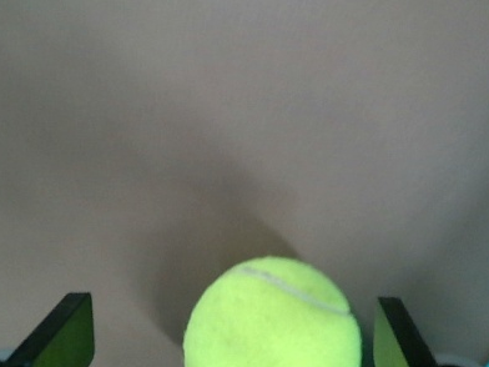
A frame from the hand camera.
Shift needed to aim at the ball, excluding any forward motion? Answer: Needs 12 mm right and 6 mm down to point at the ball.
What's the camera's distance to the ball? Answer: Approximately 152 mm.
